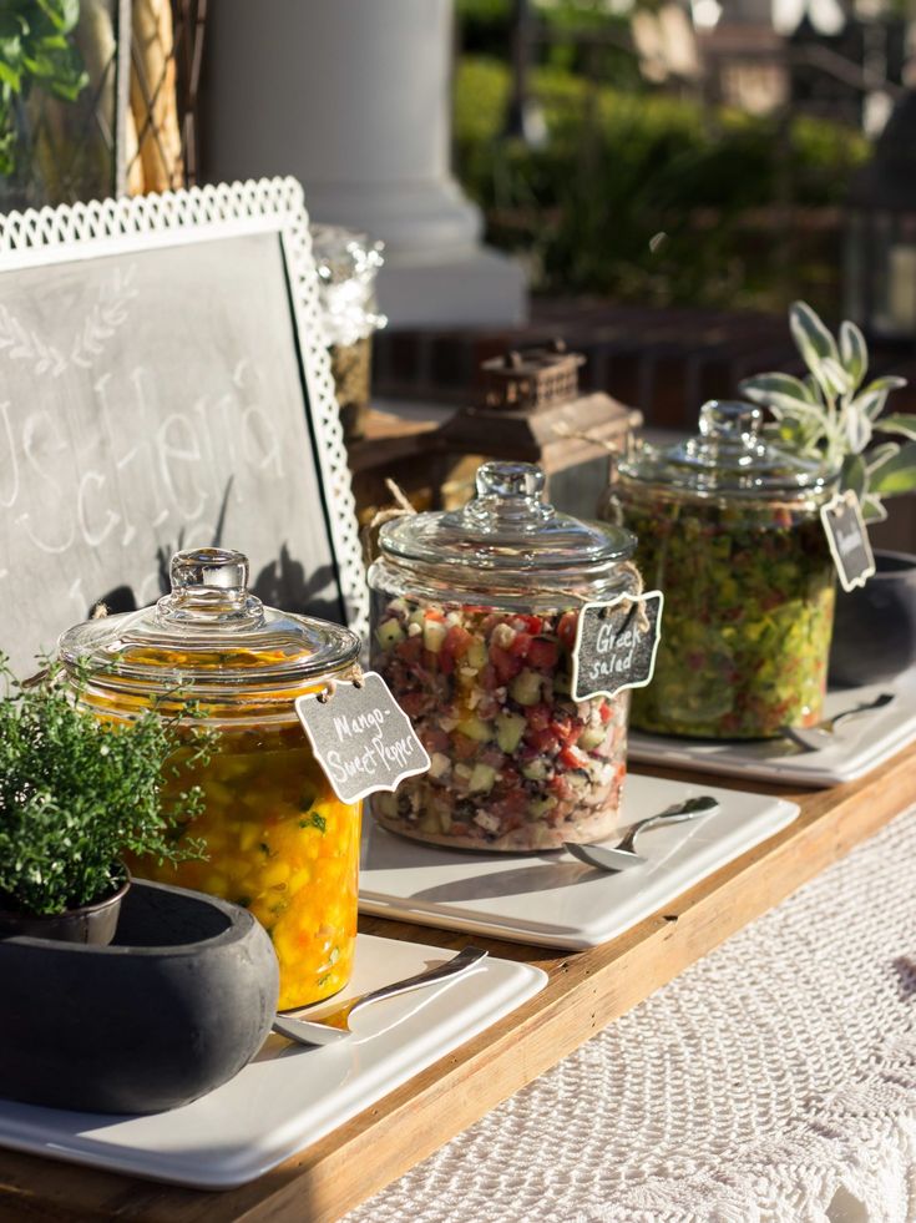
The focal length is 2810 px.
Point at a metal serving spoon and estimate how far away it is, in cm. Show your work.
Position in the image: (345, 1010)
Edges: (281, 1035), (485, 953)
Apparent size = √((485 − 281)² + (1035 − 953)²) = 220 px
Real size ≈ 11.2 cm
Distance from the camera = focal length × real size / apparent size = 2810 × 11.2 / 220 = 143.1 cm
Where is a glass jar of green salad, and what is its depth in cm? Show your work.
Position in the image: (730, 579)
Edges: (715, 402), (745, 738)
Apparent size = √((745 − 715)² + (738 − 402)²) = 337 px
Real size ≈ 22.6 cm
Distance from the camera = focal length × real size / apparent size = 2810 × 22.6 / 337 = 188.4 cm
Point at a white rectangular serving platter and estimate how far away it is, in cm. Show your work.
Position in the image: (561, 878)
Edges: (359, 904), (796, 814)
Apparent size = √((796 − 359)² + (904 − 814)²) = 446 px
Real size ≈ 25.9 cm
Distance from the camera = focal length × real size / apparent size = 2810 × 25.9 / 446 = 163.2 cm
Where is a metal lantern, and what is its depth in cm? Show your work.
Position in the image: (539, 425)
Edges: (454, 415), (626, 438)
Apparent size = √((626 − 454)² + (438 − 415)²) = 174 px
Real size ≈ 12.3 cm
Distance from the camera = focal length × real size / apparent size = 2810 × 12.3 / 174 = 198.6 cm
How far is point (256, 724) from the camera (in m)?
1.404
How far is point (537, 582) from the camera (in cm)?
162.9
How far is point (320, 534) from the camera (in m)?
1.896
